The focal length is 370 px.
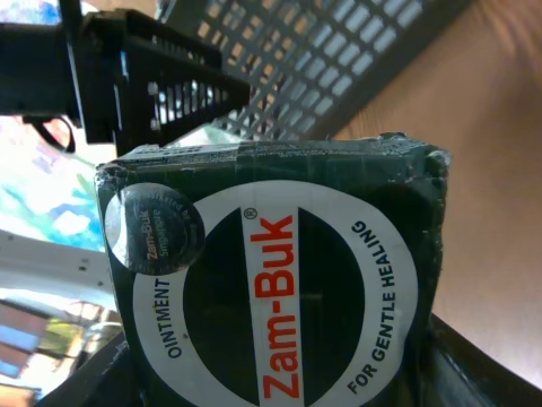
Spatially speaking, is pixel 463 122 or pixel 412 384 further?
pixel 463 122

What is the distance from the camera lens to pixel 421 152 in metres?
0.063

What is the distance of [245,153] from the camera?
2.50 inches

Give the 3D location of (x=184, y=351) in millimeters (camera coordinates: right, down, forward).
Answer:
(-17, 29, 71)

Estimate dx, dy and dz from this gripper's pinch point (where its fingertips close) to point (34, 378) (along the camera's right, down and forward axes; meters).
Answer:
(-1.127, 0.798, 1.621)

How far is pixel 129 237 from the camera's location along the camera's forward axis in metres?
0.064

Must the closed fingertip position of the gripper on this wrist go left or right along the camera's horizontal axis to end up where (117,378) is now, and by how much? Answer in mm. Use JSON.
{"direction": "left", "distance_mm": 25}

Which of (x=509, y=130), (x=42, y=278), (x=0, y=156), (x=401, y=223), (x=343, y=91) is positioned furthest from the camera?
(x=0, y=156)

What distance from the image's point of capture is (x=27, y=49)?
0.679 ft

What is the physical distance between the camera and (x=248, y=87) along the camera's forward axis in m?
0.230

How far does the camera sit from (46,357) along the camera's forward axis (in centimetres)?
163.9

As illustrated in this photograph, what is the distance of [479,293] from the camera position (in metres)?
0.269

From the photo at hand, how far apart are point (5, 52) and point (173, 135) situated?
4.09 inches

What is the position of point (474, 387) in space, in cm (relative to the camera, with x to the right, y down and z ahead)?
(3.1, 2.8, 5.6)

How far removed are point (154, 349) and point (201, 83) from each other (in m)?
0.175

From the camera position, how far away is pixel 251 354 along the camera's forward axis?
7.2 centimetres

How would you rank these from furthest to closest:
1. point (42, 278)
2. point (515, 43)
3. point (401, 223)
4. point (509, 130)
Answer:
point (42, 278) → point (515, 43) → point (509, 130) → point (401, 223)

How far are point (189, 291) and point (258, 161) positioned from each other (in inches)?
1.07

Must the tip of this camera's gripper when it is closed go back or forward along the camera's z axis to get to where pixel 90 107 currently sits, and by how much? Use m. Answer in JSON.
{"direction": "forward", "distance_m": 0.110}

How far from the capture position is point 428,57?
42.7 centimetres

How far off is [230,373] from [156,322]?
0.018 metres

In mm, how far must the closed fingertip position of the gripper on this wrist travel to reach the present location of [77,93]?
176

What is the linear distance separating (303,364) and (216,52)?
0.282 m

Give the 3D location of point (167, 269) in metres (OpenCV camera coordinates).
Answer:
(-0.019, 0.012, 0.066)

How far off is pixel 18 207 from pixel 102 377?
1.361 meters

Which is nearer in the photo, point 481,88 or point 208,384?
point 208,384

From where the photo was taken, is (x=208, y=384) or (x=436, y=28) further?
(x=436, y=28)
